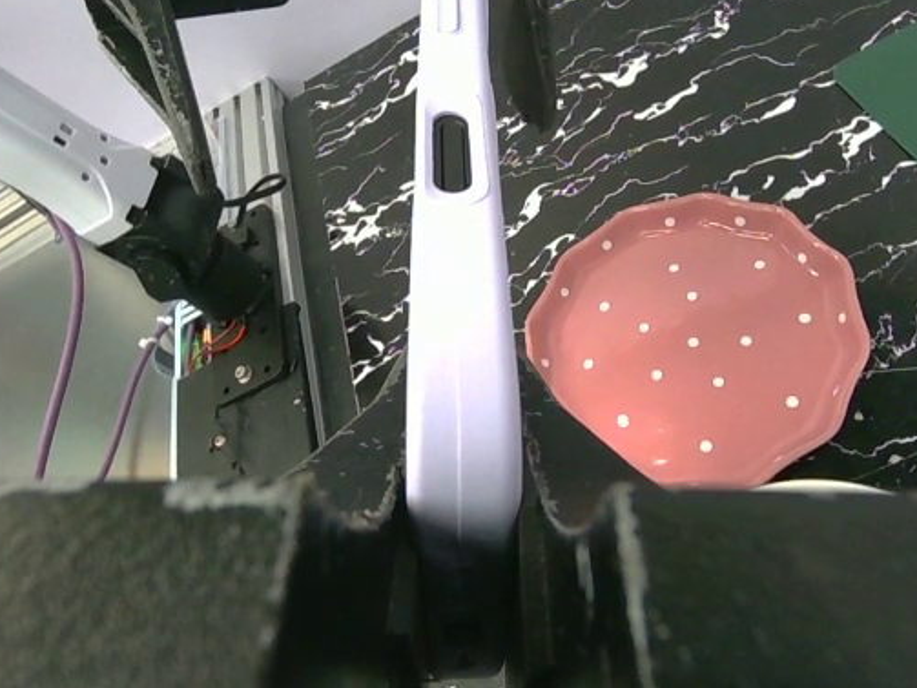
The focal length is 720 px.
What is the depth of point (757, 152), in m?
0.488
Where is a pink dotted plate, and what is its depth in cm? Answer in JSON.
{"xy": [700, 336], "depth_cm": 42.6}
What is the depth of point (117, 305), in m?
0.709
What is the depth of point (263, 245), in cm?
65.0
